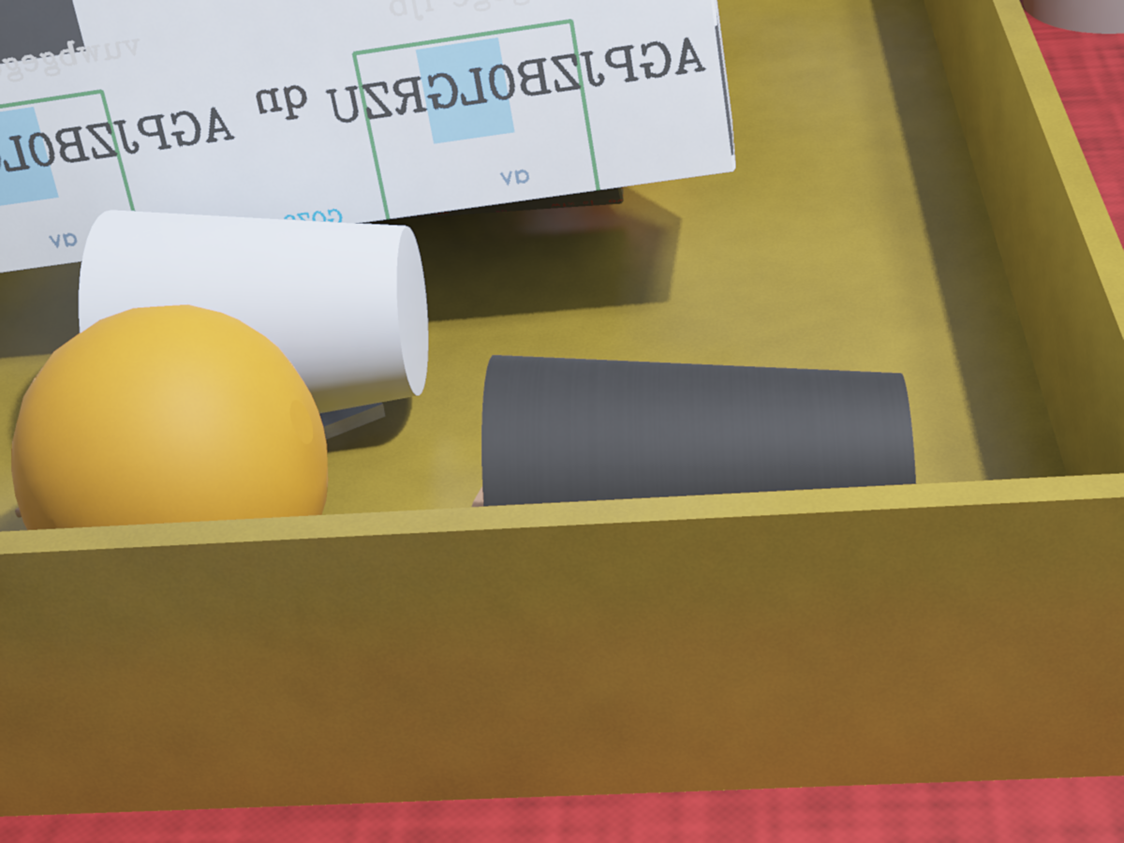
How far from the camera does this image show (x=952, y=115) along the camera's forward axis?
2.189 ft

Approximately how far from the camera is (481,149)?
0.529 m

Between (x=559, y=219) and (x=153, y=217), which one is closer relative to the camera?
(x=153, y=217)

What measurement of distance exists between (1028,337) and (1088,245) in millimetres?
98

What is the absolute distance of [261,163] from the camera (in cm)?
53.5

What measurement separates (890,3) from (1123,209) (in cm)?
19.3

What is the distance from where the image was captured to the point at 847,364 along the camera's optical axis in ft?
1.764

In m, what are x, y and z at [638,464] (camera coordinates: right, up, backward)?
(0.017, -0.009, -0.407)

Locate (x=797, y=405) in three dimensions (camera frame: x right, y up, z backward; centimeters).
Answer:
(5.3, 0.4, -41.3)

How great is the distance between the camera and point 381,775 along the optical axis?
409mm

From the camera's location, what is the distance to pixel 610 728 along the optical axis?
1.305ft

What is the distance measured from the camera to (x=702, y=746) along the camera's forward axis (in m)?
0.399

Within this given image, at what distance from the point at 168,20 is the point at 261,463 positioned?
15.6 cm

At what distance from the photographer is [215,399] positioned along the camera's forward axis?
16.85 inches

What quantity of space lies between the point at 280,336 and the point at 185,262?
33 mm

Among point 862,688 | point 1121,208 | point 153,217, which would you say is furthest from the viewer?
point 1121,208

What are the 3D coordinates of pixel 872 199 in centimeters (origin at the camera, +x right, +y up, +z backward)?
(10.4, 7.4, -62.0)

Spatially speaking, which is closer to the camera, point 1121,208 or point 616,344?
point 616,344

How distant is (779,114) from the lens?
2.239ft

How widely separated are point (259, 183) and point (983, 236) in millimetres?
230

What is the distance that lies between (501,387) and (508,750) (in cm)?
8.1

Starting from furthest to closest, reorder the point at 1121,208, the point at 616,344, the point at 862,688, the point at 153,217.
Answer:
1. the point at 1121,208
2. the point at 616,344
3. the point at 153,217
4. the point at 862,688
